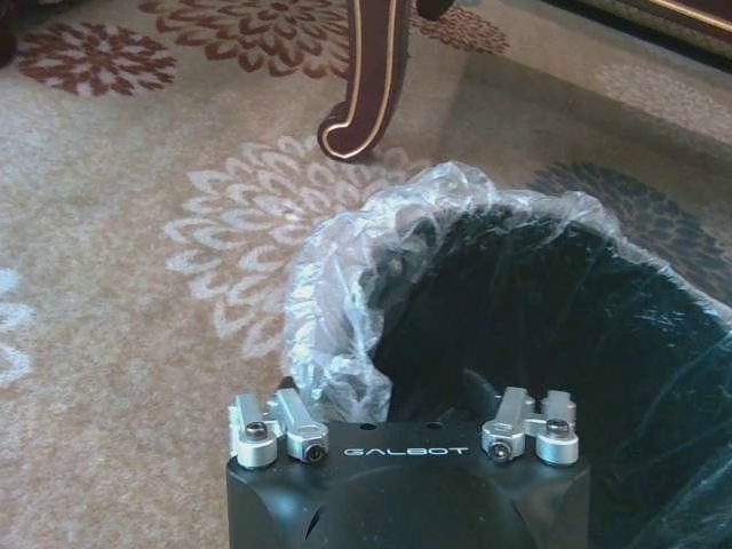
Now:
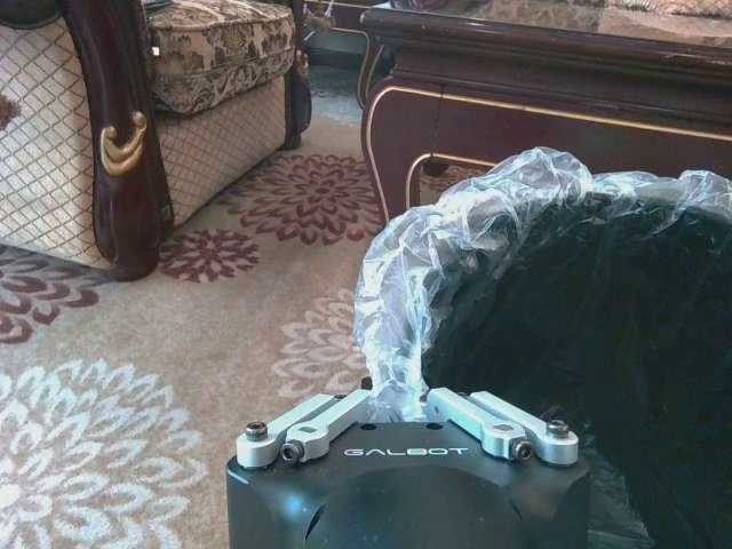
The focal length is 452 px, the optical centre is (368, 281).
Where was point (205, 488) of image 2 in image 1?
[21, 393]
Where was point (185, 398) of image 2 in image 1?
[18, 255]
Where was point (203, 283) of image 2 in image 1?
[82, 95]
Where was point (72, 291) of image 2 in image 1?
out of view
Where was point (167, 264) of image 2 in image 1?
[30, 61]
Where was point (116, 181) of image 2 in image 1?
out of view
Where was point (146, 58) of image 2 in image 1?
out of view
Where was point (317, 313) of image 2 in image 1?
[244, 163]
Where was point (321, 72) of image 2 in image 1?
out of view
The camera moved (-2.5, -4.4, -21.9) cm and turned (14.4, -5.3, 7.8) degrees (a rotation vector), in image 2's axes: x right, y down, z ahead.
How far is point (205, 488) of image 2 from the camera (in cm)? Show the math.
Match in image 1: (21, 393)
Lens distortion: small
With the camera's turn undone = (21, 393) rotated by (-14.4, 5.3, -7.8) degrees = (76, 560)
Disparity in x = 76 − 205 = -129 px
Pixels from centre = 76 − 368 = -292 px
Depth = (focal length × move right − pixels from centre × move ahead) ÷ disparity = (452 × (-2.5) − (-292) × (-21.9)) ÷ (-129) = (-1130 − 6394.8) ÷ (-129) = -7524.8 ÷ (-129) = 58.3 cm
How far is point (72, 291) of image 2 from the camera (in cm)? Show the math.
Match in image 1: out of view, so can't triangulate
Estimated depth ≈ 86.8 cm
